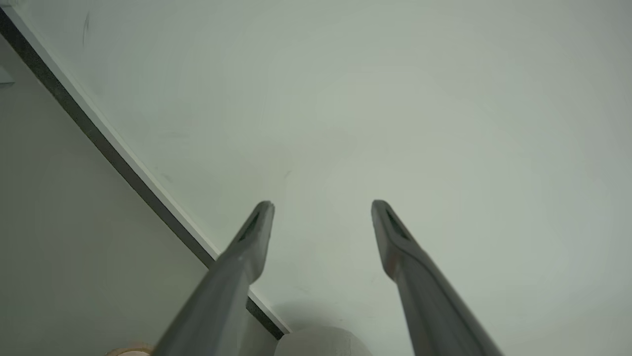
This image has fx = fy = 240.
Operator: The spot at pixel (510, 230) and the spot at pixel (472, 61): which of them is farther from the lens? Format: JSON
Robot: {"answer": "spot at pixel (510, 230)"}
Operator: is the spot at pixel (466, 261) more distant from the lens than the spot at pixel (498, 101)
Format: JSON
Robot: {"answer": true}
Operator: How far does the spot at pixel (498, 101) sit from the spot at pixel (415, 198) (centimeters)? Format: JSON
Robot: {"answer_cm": 28.2}
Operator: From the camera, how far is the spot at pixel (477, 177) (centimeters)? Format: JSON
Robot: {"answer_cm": 59.6}
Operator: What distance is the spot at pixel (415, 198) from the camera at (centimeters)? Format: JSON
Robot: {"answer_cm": 62.6}
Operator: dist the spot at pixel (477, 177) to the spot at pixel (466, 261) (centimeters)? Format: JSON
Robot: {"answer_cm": 28.2}
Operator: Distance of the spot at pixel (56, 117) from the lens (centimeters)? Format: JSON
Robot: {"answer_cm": 50.5}
